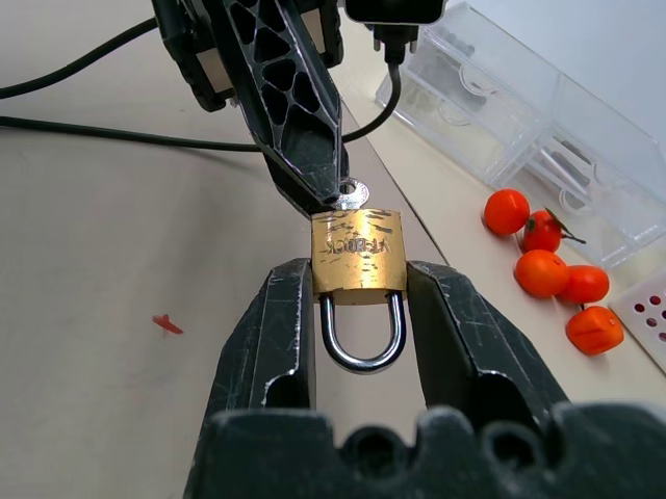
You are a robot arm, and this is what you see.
Prompt: Between the spot at column 68, row 184 and the spot at column 542, row 150, how much farther out is the latter? Report lengths in centimeters. Use a full sentence.
Response: The depth offset of the spot at column 542, row 150 relative to the spot at column 68, row 184 is 16.9 cm.

Prompt: the brass padlock at column 358, row 250 further than 7 cm from cam
Response: Yes

Prompt: How much further from the lens than the key at column 354, row 193 is the spot at column 223, row 168? Report lengths in centimeters. Use a full sentence.
Response: The additional distance from the camera to the spot at column 223, row 168, beyond the key at column 354, row 193, is 17.2 cm.

Prompt: distance from camera to the spot at column 343, row 263? Report lengths in centimeters. Use a full sentence.
Response: The spot at column 343, row 263 is at a depth of 10.5 cm.

Prompt: How much farther from the camera is the spot at column 196, row 80 than the spot at column 414, row 304? Report lengths in centimeters. Use a full sentence.
Response: The range offset of the spot at column 196, row 80 beyond the spot at column 414, row 304 is 4.3 cm.

